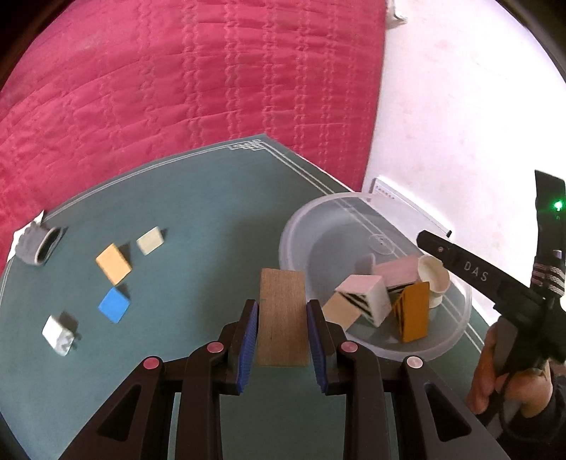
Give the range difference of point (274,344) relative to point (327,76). about -39 cm
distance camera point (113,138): about 33 cm
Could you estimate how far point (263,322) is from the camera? about 11 cm
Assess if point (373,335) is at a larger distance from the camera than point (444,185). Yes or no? no
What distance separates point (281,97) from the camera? about 49 cm
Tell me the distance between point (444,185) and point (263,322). about 81 cm
